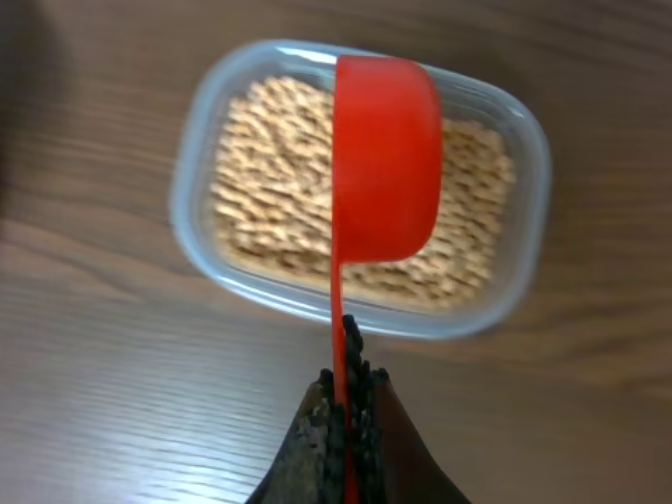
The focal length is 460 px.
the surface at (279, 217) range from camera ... 219 millimeters
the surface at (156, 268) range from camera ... 270 millimeters
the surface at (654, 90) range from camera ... 277 millimeters
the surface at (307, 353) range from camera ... 267 millimeters
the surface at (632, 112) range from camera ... 276 millimeters
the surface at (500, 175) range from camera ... 214 millimeters
